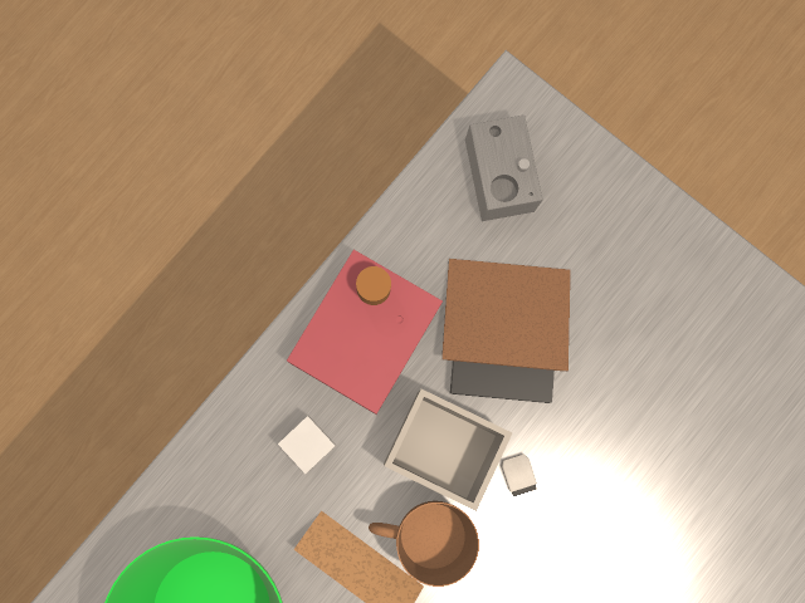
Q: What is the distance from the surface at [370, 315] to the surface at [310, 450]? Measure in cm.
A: 16.4 centimeters
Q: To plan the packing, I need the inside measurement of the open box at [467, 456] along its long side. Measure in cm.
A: 9.6 centimeters
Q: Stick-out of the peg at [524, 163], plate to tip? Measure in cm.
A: 1.2 centimeters
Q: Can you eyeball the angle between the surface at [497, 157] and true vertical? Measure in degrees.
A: 90°
